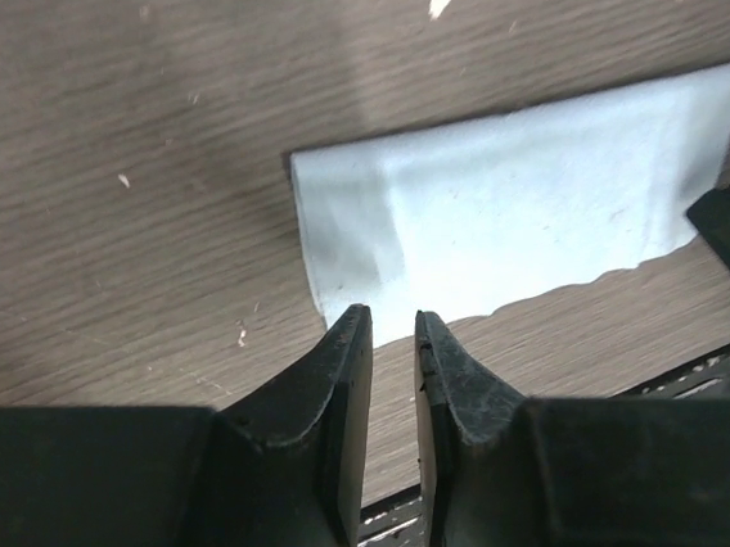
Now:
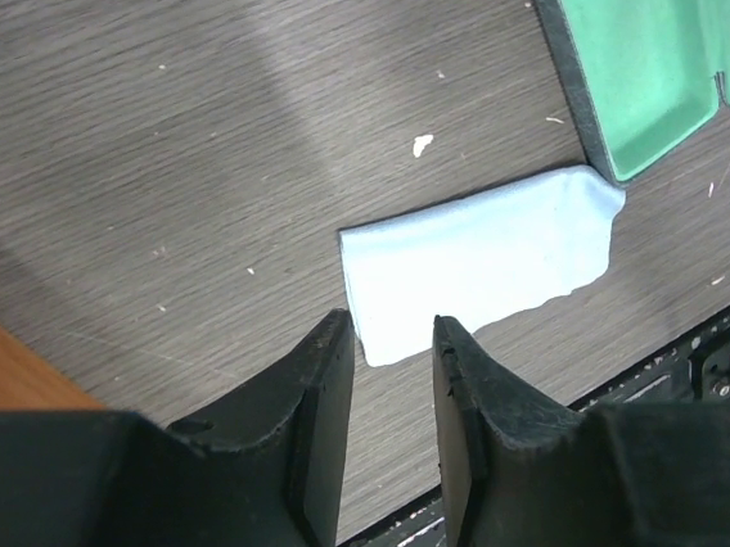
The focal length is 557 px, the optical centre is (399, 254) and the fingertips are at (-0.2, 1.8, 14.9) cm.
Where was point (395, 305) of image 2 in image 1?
[377, 275]
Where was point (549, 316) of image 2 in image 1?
[592, 296]
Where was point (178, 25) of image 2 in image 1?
out of view
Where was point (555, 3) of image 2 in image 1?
out of view
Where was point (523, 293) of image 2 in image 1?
[569, 269]
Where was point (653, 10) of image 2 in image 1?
out of view
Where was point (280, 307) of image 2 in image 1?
[183, 244]
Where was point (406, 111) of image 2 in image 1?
out of view
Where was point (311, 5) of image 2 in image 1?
out of view
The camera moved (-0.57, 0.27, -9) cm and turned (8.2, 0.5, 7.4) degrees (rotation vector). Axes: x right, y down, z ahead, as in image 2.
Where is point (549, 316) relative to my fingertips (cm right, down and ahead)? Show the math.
Match in image 1: (592, 296)
Lens distortion: small
Without the rotation = (592, 296) rotated by (-8.2, -0.5, -7.4) degrees = (599, 352)
Shift in x = 599 − 549 = 50 px
Pixels from centre = 599 − 399 = 200 px
Depth = (focal length × move right − pixels from centre × move ahead) / shift = (557 × (-0.57) − 200 × (-9)) / 50 = (-317.49 − (-1800)) / 50 = 1482.51 / 50 = 29.7 cm
Right of the camera = (x − centre x) × depth / focal length = (549 − 399) × 29.7 / 557 = 8.0 cm
Down from the camera = (y − centre y) × depth / focal length = (316 − 254) × 29.7 / 557 = 3.3 cm
From the fingertips = (right, down, depth) − fingertips = (8.0, 3.3, 29.7) − (-0.2, 1.8, 14.9) = (8.2, 1.5, 14.8) cm
Would closing now pinch that exact spot? no
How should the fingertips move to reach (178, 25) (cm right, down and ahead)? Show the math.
Match in image 1: out of view, so can't triangulate
Estimated depth ≈ 17.0 cm
Right of the camera = (x − centre x) × depth / focal length = (178 − 399) × 17.0 / 557 = -6.7 cm
Down from the camera = (y − centre y) × depth / focal length = (25 − 254) × 17.0 / 557 = -7.0 cm
From the fingertips = (right, down, depth) − fingertips = (-6.7, -7.0, 17.0) − (-0.2, 1.8, 14.9) = (-6.5, -8.8, 2.1) cm
Would closing now pinch that exact spot? no
